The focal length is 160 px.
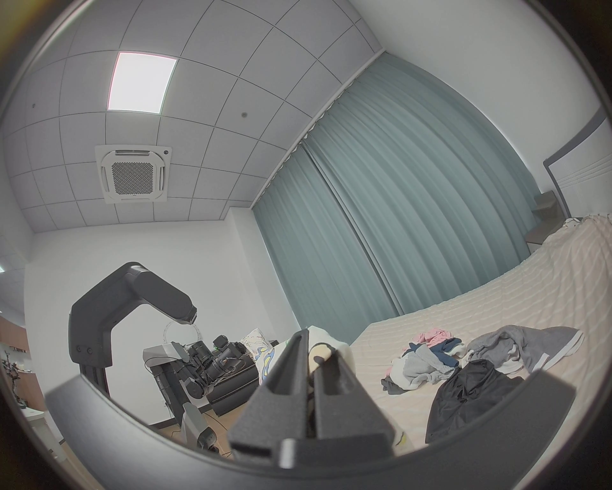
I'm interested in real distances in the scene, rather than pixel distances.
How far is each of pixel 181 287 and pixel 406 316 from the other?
110.76 inches

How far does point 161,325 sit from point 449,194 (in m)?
3.485

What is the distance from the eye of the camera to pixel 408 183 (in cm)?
134.9

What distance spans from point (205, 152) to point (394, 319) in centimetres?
275.9

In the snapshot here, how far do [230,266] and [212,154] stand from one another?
181.2 centimetres

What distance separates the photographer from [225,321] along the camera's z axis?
221.2cm

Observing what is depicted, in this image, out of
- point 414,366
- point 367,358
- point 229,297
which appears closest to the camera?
point 414,366

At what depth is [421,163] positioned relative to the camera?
4.047 ft

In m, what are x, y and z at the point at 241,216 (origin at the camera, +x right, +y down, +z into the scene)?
(-1.204, -0.531, 2.920)

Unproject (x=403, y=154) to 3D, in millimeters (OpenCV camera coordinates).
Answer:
(936, -869, 1332)

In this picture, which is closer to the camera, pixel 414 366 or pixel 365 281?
pixel 414 366

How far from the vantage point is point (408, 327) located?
1.003 meters

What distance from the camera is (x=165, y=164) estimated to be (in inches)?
58.89

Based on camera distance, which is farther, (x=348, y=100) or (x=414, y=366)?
(x=348, y=100)

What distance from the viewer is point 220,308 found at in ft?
7.410

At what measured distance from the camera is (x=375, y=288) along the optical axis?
167.4 cm

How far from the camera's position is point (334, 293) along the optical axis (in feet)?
6.704

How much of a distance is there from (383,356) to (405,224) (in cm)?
115.0

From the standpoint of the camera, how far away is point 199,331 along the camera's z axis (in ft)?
6.238

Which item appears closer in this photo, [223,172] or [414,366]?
[414,366]

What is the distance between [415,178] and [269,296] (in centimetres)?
244.2

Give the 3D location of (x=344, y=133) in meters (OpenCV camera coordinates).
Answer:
(0.453, -1.325, 1.718)

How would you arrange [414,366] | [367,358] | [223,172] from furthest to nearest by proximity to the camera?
[223,172], [367,358], [414,366]
